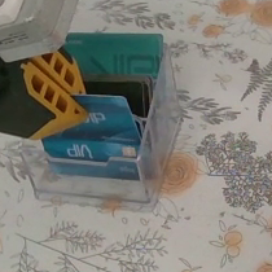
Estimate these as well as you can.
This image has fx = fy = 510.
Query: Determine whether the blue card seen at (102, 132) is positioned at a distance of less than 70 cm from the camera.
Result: Yes
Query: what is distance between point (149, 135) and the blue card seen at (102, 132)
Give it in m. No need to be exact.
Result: About 0.04 m.
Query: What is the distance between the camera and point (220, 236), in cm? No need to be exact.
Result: Roughly 36 cm from the viewpoint.
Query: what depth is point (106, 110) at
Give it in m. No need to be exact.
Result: Roughly 0.37 m from the viewpoint.
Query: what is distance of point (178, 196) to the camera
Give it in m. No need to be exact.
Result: That's 0.39 m.
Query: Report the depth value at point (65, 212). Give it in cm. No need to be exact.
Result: Close to 42 cm.
